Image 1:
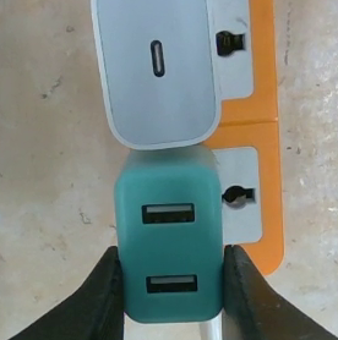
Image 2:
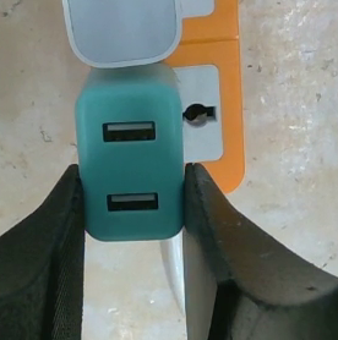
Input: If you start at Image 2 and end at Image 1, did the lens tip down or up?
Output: up
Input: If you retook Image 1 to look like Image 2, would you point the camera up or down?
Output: down
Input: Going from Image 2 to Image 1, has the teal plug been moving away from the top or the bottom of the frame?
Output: the top
